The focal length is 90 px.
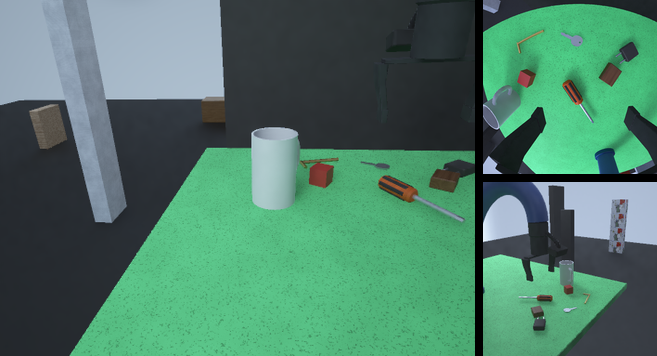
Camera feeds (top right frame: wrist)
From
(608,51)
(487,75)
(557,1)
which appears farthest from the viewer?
(557,1)

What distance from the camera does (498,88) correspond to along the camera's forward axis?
0.792 feet

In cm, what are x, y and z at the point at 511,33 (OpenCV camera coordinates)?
(-16.7, -14.5, 18.6)

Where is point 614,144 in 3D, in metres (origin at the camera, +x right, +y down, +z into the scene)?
(0.175, 0.235, 0.285)

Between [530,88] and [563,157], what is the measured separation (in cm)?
34.2

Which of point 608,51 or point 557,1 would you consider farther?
point 557,1

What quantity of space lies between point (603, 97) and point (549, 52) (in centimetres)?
17.5

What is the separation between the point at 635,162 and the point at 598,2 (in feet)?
4.099

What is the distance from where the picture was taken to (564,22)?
0.174 m

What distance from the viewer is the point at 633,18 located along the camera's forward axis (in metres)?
0.149

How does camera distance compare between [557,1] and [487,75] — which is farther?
[557,1]

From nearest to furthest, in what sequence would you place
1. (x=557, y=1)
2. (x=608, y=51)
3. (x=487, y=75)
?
1. (x=608, y=51)
2. (x=487, y=75)
3. (x=557, y=1)

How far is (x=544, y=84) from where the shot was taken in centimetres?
22.4

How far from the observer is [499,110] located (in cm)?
15.8

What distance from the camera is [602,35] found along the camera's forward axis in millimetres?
177

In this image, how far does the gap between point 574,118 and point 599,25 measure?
252 millimetres

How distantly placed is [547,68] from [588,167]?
54.4 cm

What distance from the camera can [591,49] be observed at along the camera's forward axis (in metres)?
0.190

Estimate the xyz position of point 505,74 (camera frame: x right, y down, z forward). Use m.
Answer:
(-0.193, -0.036, 0.224)

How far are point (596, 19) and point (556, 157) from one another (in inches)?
20.73

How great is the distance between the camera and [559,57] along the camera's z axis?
0.201m

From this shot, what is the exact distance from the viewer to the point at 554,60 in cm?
20.4
